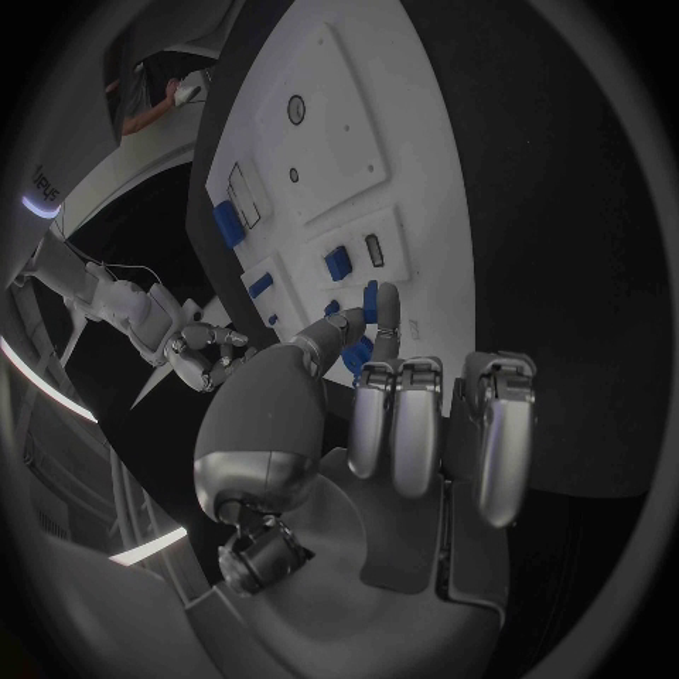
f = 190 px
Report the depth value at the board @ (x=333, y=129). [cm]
Approximately 10.9 cm.
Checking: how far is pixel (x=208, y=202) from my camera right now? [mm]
Depth: 308 mm.
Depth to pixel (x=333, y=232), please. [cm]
Depth: 16.4 cm.
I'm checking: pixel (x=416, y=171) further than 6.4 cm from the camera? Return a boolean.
True
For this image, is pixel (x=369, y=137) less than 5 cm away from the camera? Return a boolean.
False
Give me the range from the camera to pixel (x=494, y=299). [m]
0.118 m.
